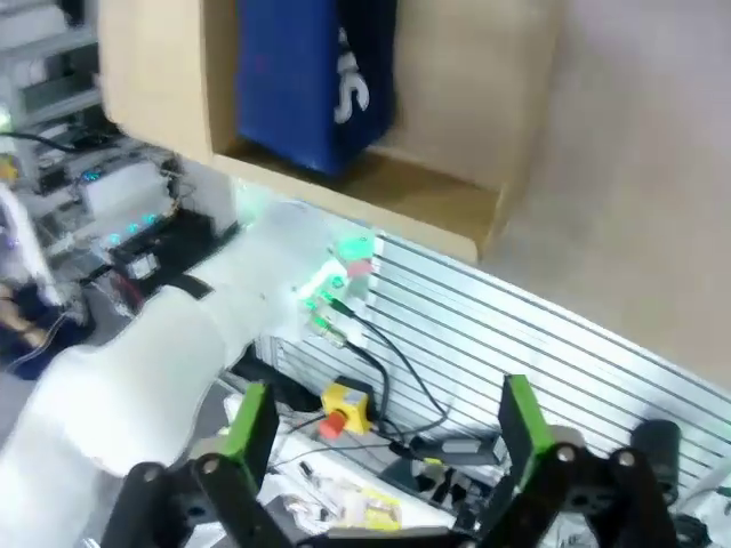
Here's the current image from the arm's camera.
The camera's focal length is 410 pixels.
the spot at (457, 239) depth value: 19 cm
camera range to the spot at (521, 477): 10 cm
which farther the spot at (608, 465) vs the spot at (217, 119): the spot at (217, 119)
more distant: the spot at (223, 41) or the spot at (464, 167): the spot at (464, 167)
